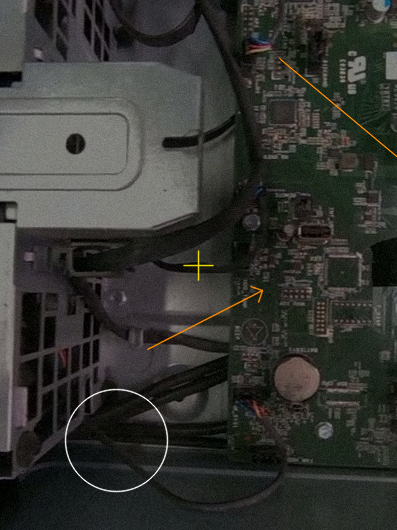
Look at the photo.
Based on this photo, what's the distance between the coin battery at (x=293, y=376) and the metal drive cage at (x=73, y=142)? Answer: 13.0 cm
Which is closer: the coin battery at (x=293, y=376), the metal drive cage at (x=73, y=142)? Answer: The metal drive cage
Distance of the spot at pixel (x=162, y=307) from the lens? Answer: 21.8 cm
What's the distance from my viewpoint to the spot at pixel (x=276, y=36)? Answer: 19.1 cm
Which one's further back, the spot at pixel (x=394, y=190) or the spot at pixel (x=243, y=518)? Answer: The spot at pixel (x=394, y=190)
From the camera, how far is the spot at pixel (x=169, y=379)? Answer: 20.9 cm
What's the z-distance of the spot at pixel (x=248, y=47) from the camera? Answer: 19.1 cm
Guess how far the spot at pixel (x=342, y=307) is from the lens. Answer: 19.6 cm
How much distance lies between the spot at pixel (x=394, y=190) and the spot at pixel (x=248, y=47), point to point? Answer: 9.1 cm
